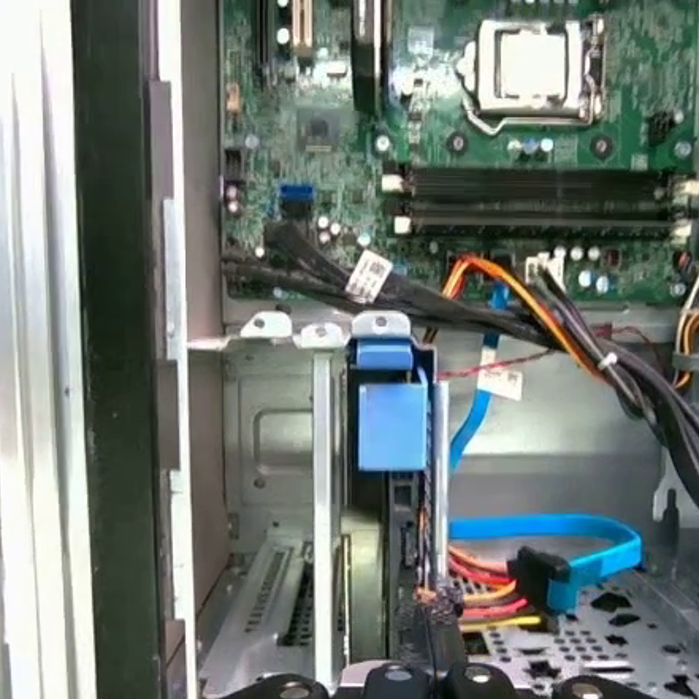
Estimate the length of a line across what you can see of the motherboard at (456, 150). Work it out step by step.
Real size: about 24.2 cm
Edge pixels: (221, 150), (693, 150)
Size in the image = 693 - 221 = 472 px
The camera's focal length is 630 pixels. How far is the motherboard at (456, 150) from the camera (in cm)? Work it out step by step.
Depth = focal length * real size / size in the image = 630 * 24.2 / 472 = 32.3 cm
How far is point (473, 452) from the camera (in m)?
0.354
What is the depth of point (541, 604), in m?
0.167
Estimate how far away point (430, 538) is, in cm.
20.6
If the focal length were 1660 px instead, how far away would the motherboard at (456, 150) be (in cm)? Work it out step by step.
Depth = focal length * real size / size in the image = 1660 * 24.2 / 472 = 85.1 cm
